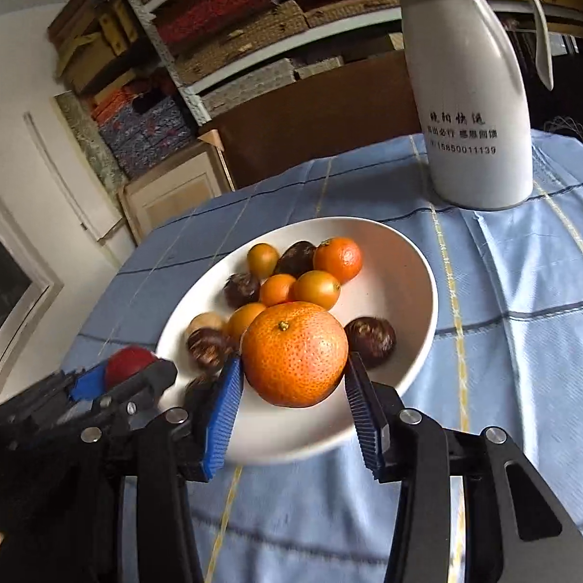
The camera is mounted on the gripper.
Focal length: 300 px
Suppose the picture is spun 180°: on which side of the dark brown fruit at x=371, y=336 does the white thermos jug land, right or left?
left
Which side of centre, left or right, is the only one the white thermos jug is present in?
right
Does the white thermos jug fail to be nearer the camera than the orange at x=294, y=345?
yes
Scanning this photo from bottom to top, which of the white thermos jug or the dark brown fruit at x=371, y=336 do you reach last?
the white thermos jug
